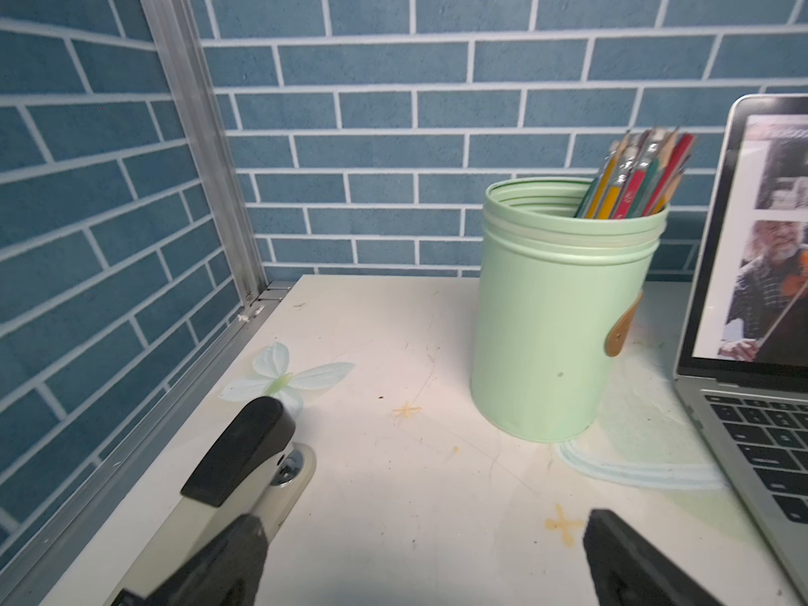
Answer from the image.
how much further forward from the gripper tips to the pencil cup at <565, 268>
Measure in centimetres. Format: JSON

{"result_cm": 11.8}

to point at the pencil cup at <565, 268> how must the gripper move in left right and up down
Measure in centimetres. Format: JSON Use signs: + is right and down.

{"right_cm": 7.7, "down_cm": -2.9}

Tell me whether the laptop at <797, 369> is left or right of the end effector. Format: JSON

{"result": "right"}

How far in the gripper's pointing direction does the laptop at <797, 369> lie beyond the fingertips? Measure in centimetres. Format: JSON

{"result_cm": 17.3}

